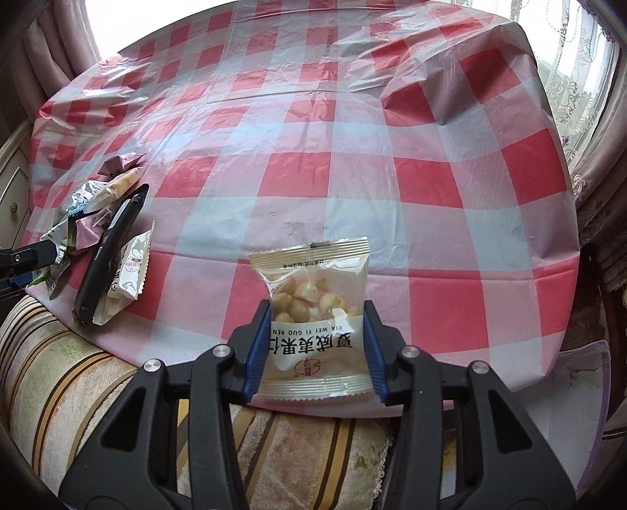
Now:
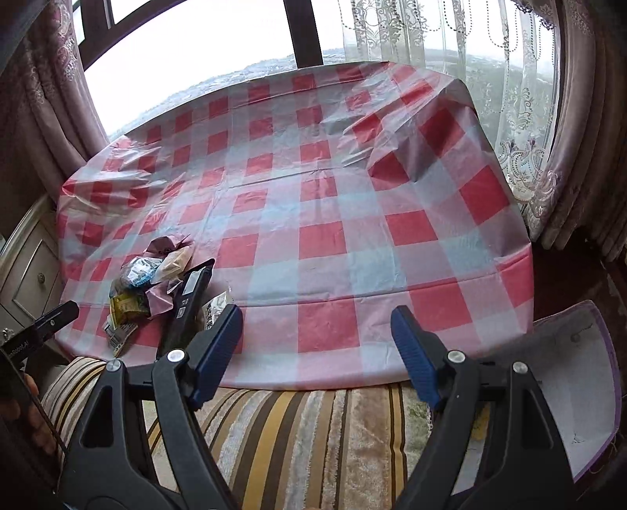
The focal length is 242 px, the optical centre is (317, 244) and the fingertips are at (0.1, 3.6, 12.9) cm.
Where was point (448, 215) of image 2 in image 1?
[481, 178]
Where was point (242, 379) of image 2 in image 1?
[144, 357]
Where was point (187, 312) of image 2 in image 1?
[103, 252]
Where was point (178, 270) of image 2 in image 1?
[111, 197]
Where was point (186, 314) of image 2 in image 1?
[102, 254]
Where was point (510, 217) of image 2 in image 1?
[564, 207]
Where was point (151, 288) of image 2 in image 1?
[84, 218]
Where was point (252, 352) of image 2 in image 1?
[165, 322]
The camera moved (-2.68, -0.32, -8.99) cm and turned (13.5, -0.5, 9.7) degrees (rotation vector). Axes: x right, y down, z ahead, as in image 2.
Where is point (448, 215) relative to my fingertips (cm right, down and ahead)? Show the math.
Match in image 1: (481, 178)
Lens distortion: too large to triangulate
Depth by eye ≈ 27.4 cm
Right of the camera ≈ 16.6 cm
Down from the camera ≈ -3.7 cm
From the fingertips = (right, down, depth) - fingertips = (16.6, -3.7, 27.4) - (0.1, 3.6, 12.9) = (16.5, -7.3, 14.5) cm
Would the fingertips close on that exact spot? no
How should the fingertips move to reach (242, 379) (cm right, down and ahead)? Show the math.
Match in image 1: (144, 357)
Lens distortion: too large to triangulate
Depth by eye ≈ 18.4 cm
Right of the camera ≈ -6.7 cm
Down from the camera ≈ 12.1 cm
From the fingertips = (right, down, depth) - fingertips = (-6.7, 12.1, 18.4) - (0.1, 3.6, 12.9) = (-6.8, 8.5, 5.5) cm
Would the fingertips close on that exact spot? no
